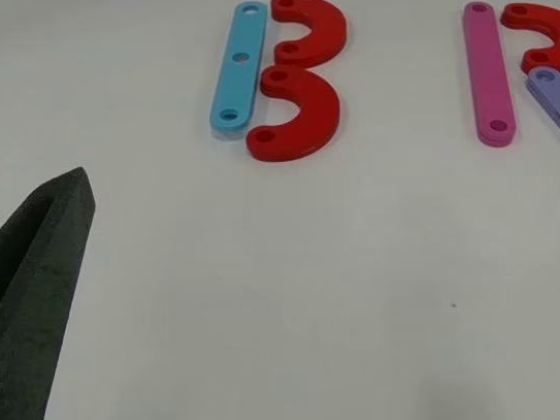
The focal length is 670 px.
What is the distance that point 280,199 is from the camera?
30.6 cm

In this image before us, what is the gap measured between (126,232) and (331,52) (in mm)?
162

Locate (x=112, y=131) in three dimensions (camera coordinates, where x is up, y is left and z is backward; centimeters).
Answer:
(4.0, 8.6, -34.6)

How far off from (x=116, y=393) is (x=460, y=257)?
147 millimetres

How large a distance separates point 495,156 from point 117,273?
0.184m

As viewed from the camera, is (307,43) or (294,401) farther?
(307,43)

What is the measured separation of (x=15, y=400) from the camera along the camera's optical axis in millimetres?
87

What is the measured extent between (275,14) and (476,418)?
27.5cm

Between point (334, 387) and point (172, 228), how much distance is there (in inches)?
4.13

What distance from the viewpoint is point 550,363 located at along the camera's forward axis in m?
0.240

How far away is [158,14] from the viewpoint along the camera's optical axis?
1.402ft

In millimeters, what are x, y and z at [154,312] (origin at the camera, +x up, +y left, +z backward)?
(-41, 50, -267)

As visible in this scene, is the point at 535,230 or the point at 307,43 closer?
the point at 535,230

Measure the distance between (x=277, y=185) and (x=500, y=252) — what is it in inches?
4.11

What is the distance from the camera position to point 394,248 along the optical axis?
11.13 inches

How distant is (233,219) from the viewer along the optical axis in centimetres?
29.9

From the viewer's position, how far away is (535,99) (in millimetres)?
347

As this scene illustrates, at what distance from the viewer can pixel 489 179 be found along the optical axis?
30.8 cm

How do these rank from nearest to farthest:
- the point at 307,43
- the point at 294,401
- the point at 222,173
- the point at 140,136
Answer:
the point at 294,401 < the point at 222,173 < the point at 140,136 < the point at 307,43

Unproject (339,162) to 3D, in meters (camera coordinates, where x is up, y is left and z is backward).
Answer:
(0.023, -0.029, -0.320)

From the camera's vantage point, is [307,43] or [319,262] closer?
[319,262]

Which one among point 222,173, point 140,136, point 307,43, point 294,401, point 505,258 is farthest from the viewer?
point 307,43

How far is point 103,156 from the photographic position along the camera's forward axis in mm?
334
